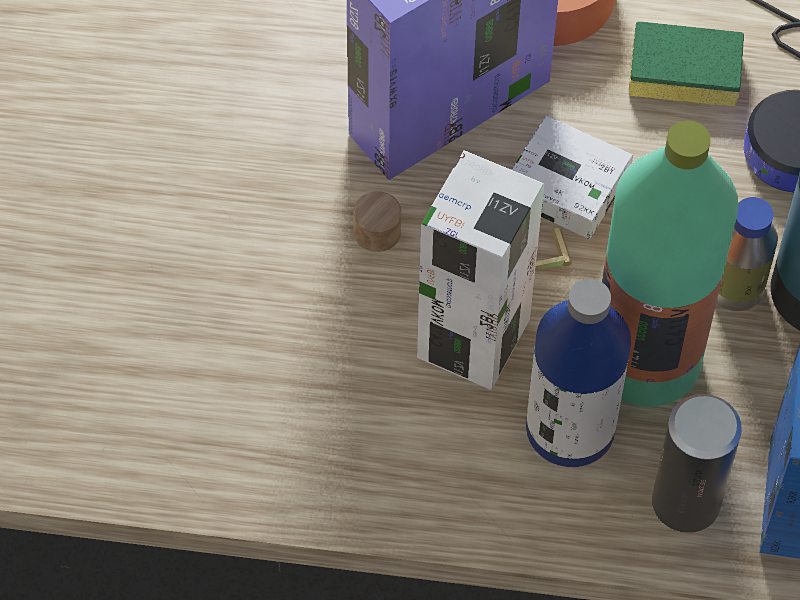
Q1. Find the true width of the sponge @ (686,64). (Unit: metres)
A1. 0.06 m

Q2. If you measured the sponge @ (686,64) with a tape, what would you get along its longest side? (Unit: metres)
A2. 0.09 m

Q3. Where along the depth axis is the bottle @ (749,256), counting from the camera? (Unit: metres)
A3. 1.92 m

